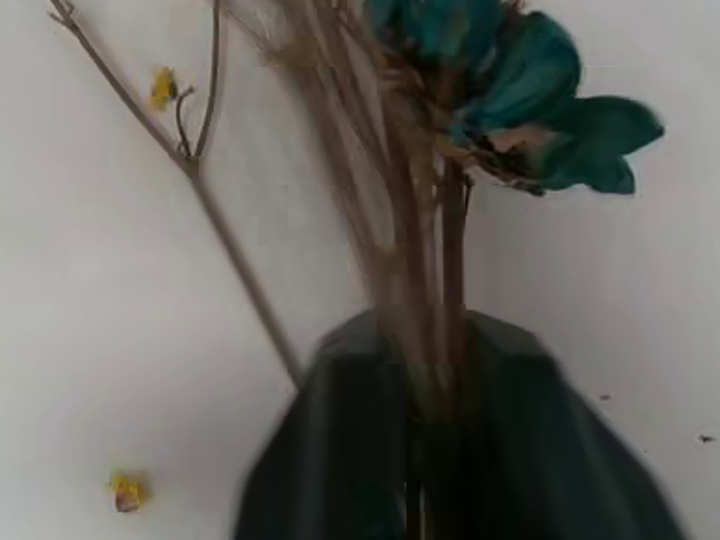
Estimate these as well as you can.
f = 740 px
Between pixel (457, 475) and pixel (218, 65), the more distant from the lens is pixel (218, 65).
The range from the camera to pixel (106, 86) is 129 mm.
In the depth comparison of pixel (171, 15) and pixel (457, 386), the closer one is pixel (457, 386).
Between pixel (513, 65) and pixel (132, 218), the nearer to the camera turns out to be pixel (513, 65).
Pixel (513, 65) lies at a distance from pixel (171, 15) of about 70 mm.
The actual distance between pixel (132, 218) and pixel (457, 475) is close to 70 mm.
